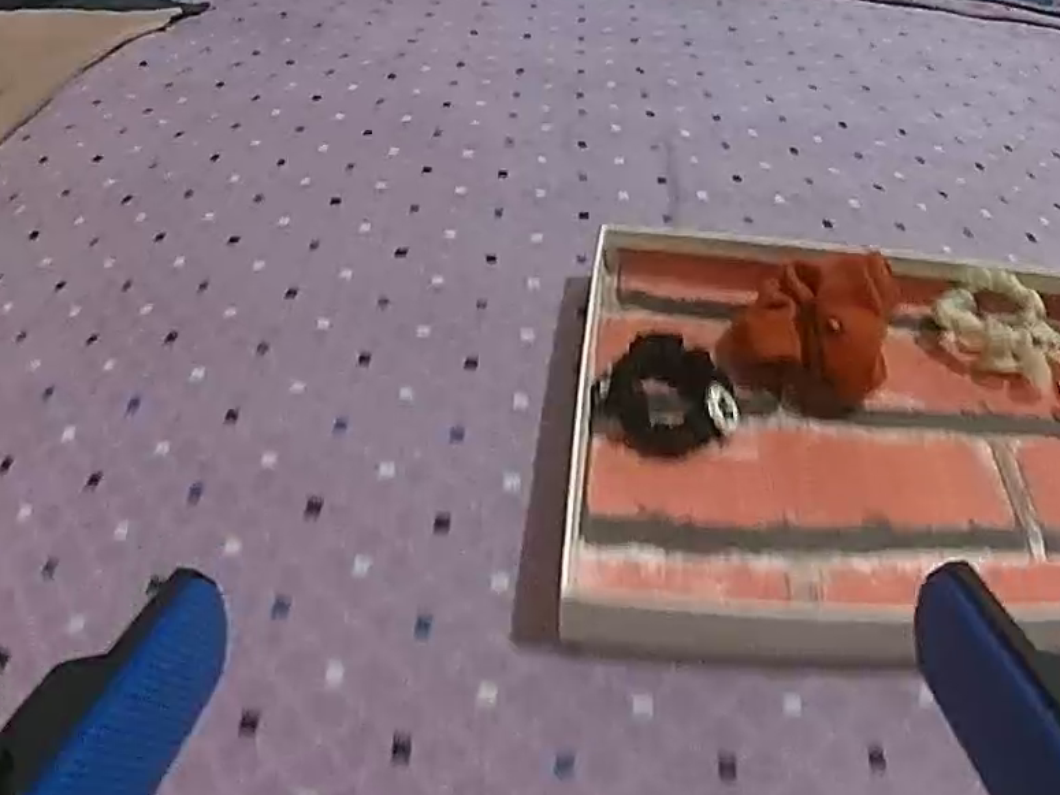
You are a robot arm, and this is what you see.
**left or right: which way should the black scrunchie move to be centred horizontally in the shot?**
Left.

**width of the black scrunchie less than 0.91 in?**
No.

